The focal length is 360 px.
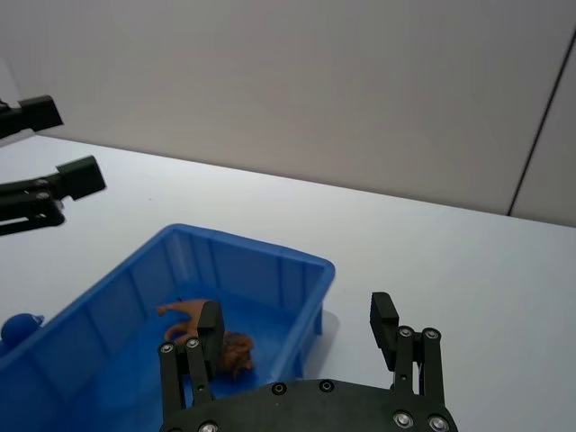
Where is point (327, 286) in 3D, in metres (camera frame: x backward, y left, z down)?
(-0.287, -0.033, 0.057)

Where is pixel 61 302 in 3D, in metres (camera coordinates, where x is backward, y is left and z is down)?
(-0.382, 0.244, 0.094)

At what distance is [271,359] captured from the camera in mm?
310

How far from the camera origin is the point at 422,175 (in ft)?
1.68

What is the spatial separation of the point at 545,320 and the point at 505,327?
0.138 feet

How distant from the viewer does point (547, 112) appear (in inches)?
16.20

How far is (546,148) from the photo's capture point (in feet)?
1.41

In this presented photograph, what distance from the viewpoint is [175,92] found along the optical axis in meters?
0.61

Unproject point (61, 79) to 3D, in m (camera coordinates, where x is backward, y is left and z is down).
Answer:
(-0.701, 0.449, -0.274)

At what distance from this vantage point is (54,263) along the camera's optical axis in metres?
0.43

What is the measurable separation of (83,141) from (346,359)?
74.1 centimetres

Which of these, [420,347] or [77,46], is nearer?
[420,347]

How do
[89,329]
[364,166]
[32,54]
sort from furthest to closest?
[32,54], [364,166], [89,329]

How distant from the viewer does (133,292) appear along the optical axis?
1.062 ft

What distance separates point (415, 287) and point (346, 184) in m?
0.23

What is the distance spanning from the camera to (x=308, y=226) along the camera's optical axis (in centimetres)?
48.0

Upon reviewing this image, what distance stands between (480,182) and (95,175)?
471 mm

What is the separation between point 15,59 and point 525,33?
0.89 m

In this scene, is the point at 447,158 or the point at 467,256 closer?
the point at 467,256

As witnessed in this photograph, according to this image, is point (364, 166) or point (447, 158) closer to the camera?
point (447, 158)

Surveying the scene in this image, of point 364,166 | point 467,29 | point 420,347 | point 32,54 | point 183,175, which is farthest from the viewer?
point 32,54

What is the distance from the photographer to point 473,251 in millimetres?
425

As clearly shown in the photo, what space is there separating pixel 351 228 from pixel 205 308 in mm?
338
